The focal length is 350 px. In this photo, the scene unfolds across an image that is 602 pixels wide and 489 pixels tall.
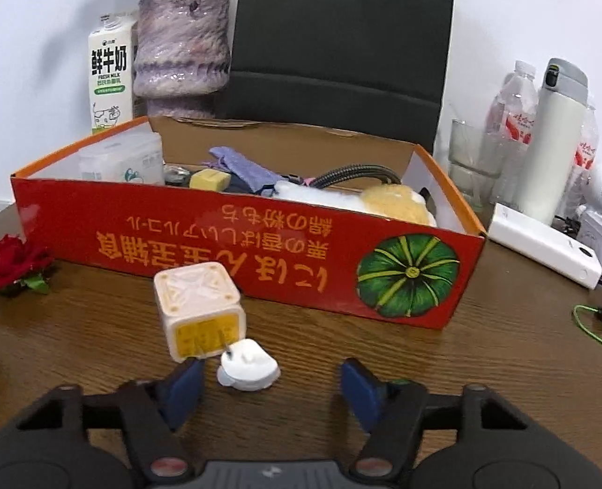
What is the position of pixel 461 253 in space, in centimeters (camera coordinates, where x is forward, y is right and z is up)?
(18.1, 9.0, -0.3)

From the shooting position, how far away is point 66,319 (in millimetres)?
179

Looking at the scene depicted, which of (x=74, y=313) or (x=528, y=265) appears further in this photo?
(x=528, y=265)

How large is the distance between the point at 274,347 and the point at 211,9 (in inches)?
16.34

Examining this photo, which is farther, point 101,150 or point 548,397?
point 101,150

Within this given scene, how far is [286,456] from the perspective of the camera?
0.13 m

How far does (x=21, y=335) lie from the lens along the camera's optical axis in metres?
0.16

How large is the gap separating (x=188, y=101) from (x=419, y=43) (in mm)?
297

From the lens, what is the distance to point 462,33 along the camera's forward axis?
1.348 feet

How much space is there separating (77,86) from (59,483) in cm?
71.6

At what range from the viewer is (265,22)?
35.8 centimetres

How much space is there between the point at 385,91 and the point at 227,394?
364mm

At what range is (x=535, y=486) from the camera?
0.04 metres

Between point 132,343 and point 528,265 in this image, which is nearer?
point 132,343

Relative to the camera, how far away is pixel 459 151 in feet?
1.32

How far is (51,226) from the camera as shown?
0.686 ft

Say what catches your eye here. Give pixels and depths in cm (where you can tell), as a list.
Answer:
- cream cube charger (197,305): 15.9 cm
- glass (469,164)
- thermos (558,141)
- box (225,244): 19.8 cm
- small white plug adapter (247,368): 15.4 cm
- white power bank (544,244): 31.3 cm

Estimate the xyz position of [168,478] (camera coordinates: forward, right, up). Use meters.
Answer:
(0.046, -0.022, -0.040)
